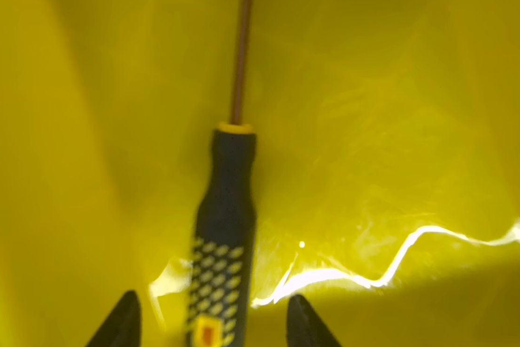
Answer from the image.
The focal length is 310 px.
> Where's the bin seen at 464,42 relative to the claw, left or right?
Right.
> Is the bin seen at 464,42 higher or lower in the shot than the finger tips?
Higher.
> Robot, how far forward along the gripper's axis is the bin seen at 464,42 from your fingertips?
Approx. 0.05 metres.
